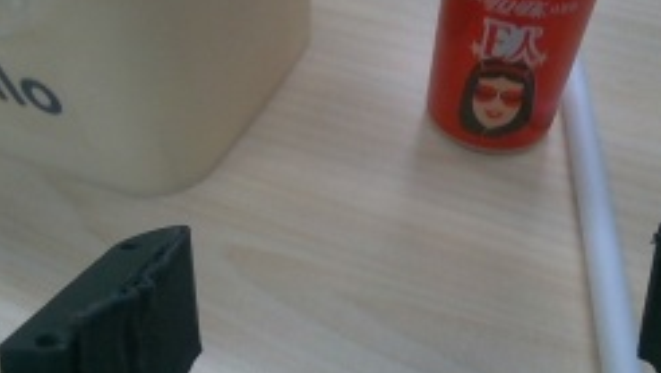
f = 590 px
Assess if the straw at <600, 258> is at a larger distance from the camera than the spot at <264, 12>.
no
Assess if the spot at <60, 317> is at a larger distance from the camera than the spot at <428, 205>.
no
Assess if the spot at <200, 148> is at a larger distance from the camera than the spot at <372, 342>.
yes
Assess if the spot at <369, 4> is at a larger distance from the camera than the spot at <186, 119>.
yes
Find the distance between the spot at <372, 342> and the straw at <600, 258>. Use inches. Answer in a sentence.
distance from the spot at <372, 342> to the straw at <600, 258> is roughly 3.5 inches
Can you estimate how far the spot at <428, 205> is from the spot at <200, 148> in inches? Answer in a sentence.
Taking depth into account, the spot at <200, 148> and the spot at <428, 205> are 3.6 inches apart.
